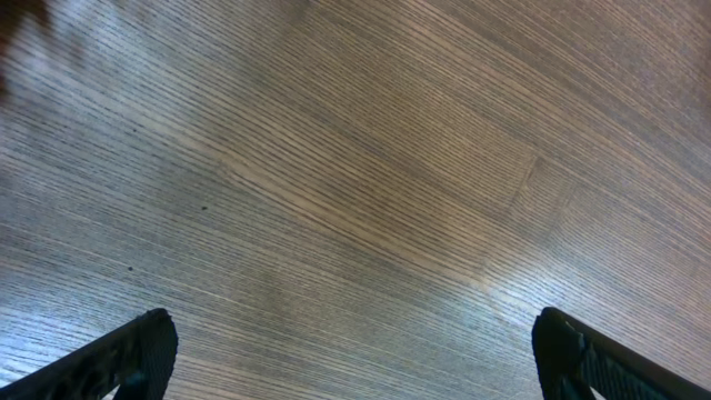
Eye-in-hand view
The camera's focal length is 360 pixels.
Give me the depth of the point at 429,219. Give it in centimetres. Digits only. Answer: 21
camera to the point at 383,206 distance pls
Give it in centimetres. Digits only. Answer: 21
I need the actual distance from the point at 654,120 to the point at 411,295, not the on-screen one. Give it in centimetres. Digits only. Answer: 21
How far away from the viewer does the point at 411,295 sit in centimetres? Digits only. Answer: 22
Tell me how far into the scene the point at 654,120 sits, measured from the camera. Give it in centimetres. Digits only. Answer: 25
